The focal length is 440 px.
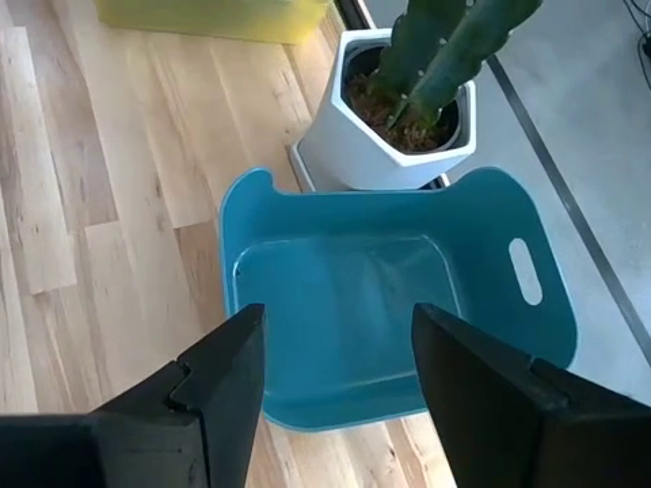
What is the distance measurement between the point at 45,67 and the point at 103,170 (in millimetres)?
128

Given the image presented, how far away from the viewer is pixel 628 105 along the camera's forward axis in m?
2.160

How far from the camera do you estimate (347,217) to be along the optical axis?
42.0cm

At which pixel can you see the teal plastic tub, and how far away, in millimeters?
(269, 244), 422 millimeters

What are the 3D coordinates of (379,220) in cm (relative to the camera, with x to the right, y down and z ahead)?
(5.3, -2.4, 44.0)

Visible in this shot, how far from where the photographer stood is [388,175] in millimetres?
367

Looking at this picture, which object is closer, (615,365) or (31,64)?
(31,64)

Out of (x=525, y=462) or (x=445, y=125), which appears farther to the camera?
(x=445, y=125)

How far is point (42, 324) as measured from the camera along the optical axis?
340 mm

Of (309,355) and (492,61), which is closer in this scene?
(309,355)

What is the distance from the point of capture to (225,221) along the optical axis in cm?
31.0

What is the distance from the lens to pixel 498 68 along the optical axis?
1.962m

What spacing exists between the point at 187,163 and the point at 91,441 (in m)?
0.426

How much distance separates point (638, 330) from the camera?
1.655 m

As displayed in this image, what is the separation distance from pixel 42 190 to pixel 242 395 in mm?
389

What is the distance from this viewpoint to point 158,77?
455 mm

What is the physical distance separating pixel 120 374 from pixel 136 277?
0.271 feet

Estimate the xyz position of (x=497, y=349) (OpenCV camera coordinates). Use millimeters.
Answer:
(30, 19, 80)
